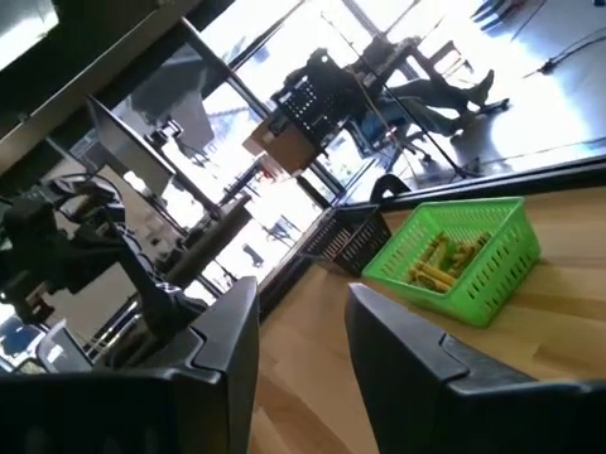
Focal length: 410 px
From the fingertips, the distance to the green bin at (x=466, y=218) comes to 36.0 centimetres.
